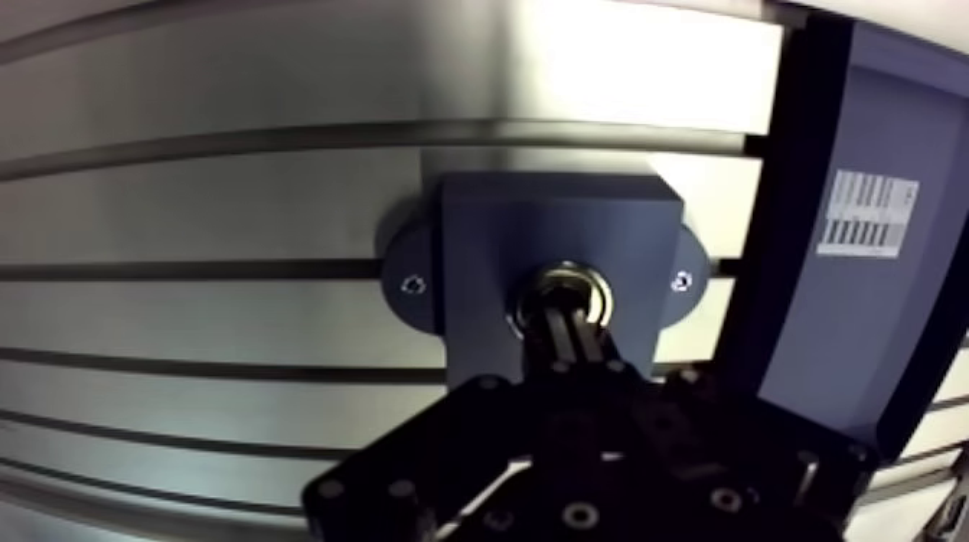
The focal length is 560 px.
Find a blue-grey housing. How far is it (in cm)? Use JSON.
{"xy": [476, 245], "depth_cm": 16.6}
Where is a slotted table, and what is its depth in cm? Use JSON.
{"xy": [217, 173], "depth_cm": 17.9}
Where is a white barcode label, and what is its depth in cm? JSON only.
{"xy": [865, 214], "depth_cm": 17.9}
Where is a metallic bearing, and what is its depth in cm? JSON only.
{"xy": [594, 284], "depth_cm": 17.0}
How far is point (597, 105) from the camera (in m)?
0.168
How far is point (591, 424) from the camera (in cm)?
10.8
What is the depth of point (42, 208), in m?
0.183
